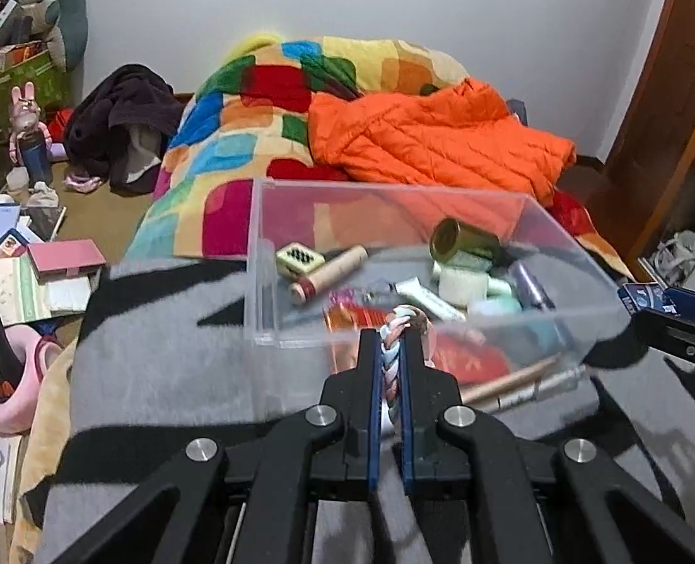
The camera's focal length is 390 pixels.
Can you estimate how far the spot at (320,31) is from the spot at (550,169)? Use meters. Straight line: 1.334 meters.
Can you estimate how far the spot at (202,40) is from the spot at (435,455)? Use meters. Straight line: 1.807 meters.
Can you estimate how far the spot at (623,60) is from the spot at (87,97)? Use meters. Straight line: 2.629 meters.
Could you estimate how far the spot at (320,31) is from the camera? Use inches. Its depth is about 56.5 inches.
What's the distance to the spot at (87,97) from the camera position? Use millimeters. About 755 millimeters.
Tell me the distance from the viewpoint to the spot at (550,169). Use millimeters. 580 millimeters or so.
